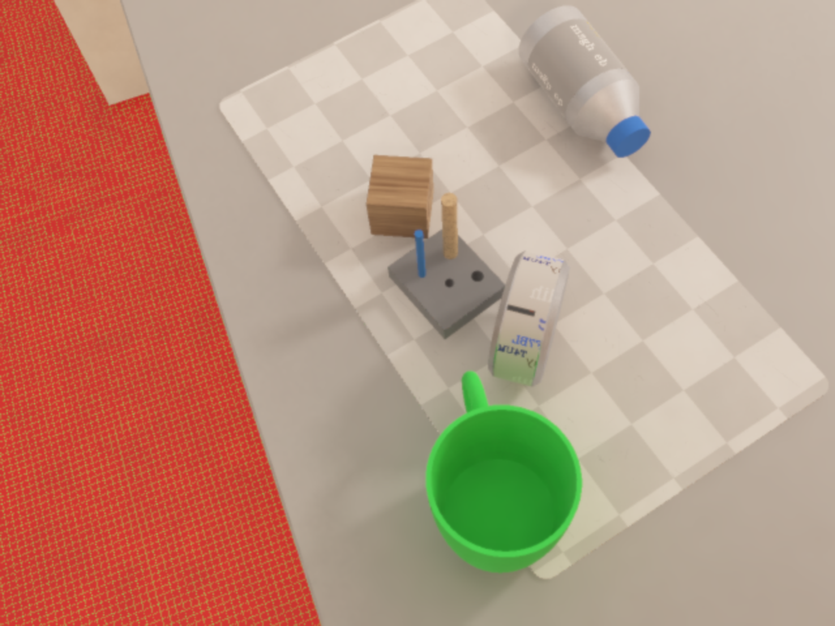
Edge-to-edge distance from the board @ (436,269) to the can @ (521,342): 0.008 m
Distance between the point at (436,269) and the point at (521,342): 0.113 m
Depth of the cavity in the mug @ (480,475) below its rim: 0.077 m
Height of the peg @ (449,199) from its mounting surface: 0.070 m
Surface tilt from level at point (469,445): 85°
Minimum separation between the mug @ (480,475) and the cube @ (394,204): 0.130 m
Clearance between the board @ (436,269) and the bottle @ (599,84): 0.122 m
